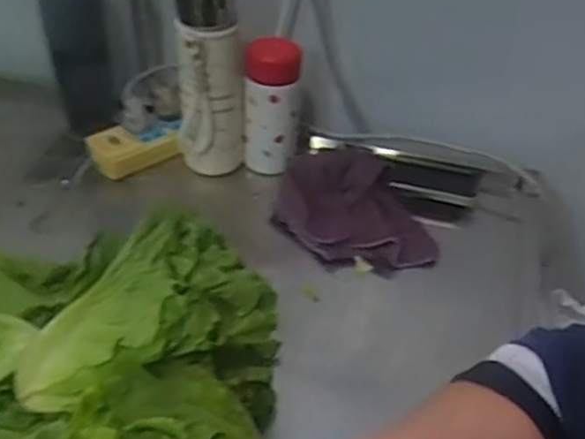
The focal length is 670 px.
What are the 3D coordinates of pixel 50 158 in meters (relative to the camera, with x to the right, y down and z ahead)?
(-0.313, -0.079, 0.870)

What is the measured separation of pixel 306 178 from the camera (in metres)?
0.786

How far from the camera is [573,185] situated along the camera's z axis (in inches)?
34.45

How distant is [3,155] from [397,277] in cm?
51.4

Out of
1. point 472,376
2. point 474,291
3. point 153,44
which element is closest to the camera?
point 472,376

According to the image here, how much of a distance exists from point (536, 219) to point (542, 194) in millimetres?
31

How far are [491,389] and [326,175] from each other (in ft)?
1.573

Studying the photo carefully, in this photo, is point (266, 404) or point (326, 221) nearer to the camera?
point (266, 404)

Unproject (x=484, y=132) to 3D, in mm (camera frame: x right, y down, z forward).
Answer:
(226, -102, 785)

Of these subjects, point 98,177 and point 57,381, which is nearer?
point 57,381

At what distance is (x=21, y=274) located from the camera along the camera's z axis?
595mm

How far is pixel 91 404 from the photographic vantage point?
429 mm

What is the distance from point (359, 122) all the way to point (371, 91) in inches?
3.15

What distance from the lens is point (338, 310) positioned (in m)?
0.677

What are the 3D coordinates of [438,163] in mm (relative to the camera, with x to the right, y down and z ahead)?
(190, -72, 869)

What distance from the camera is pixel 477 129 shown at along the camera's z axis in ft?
2.556

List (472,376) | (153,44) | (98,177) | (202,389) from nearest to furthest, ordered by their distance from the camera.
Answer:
1. (472,376)
2. (202,389)
3. (98,177)
4. (153,44)

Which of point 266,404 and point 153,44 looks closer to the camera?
point 266,404

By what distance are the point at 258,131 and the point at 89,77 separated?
25.2cm

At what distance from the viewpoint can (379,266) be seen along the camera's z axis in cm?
73.1

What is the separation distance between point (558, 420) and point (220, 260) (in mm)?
275

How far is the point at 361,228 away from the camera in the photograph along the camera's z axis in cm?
74.4

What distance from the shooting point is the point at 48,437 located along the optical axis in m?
0.459
